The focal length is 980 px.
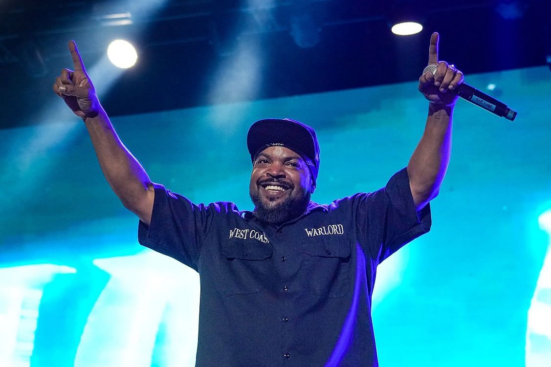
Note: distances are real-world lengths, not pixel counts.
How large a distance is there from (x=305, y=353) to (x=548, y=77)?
424 cm

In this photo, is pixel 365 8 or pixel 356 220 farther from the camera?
pixel 365 8

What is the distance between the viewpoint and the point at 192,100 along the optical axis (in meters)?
6.29

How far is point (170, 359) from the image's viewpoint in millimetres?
5696

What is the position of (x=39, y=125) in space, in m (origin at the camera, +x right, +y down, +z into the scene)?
(-1.54, -0.38, 6.45)

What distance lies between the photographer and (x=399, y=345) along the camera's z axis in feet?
18.1

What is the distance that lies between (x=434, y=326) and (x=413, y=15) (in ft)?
5.74

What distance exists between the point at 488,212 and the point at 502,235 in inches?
6.3

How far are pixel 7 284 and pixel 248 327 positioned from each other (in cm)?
433

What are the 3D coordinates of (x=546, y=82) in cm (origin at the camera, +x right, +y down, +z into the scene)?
(163, -61, 585)

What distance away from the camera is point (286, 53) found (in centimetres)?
610

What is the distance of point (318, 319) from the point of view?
2.10m

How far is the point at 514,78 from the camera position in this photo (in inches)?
232

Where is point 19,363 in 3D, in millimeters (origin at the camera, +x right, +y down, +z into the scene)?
(-1537, 1083, 5884)

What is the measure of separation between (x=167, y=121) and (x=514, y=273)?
2.36 m

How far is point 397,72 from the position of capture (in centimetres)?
603

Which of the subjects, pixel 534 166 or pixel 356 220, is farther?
pixel 534 166

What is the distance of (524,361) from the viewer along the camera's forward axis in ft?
17.5

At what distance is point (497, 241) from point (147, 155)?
7.35ft

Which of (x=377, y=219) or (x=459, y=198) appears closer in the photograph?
(x=377, y=219)

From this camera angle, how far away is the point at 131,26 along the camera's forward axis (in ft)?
19.2
